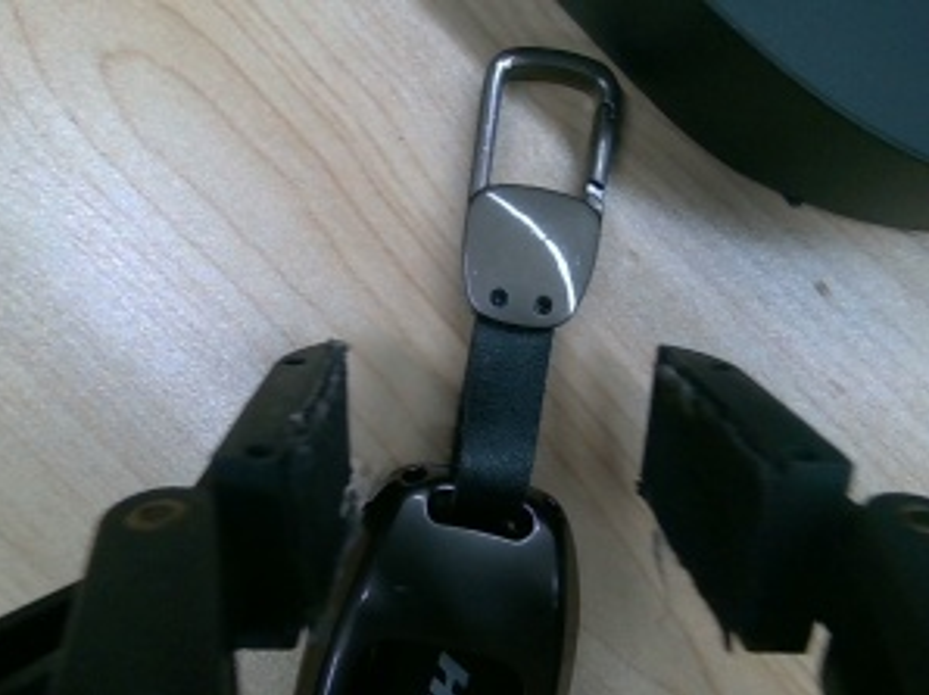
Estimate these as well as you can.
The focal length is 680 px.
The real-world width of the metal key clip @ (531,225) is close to 2 centimeters.
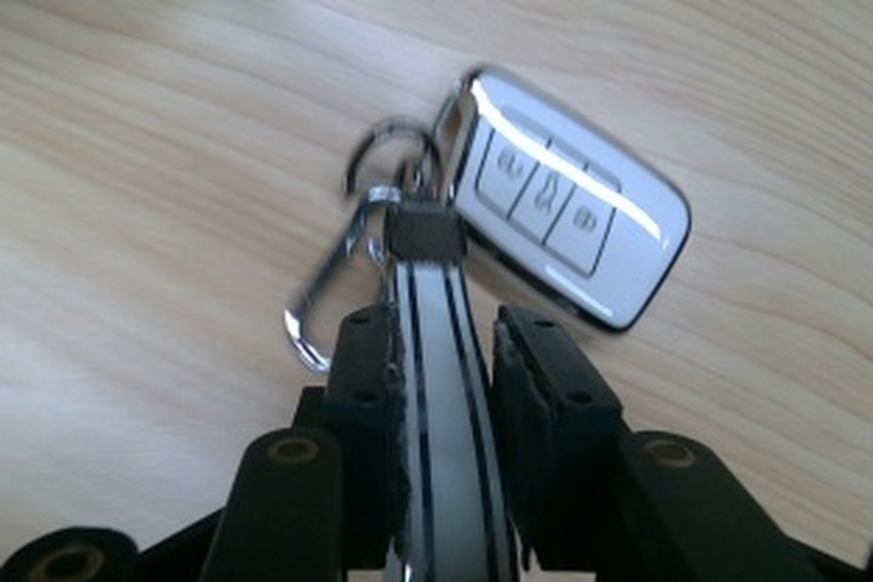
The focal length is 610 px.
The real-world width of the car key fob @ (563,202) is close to 4 centimeters.
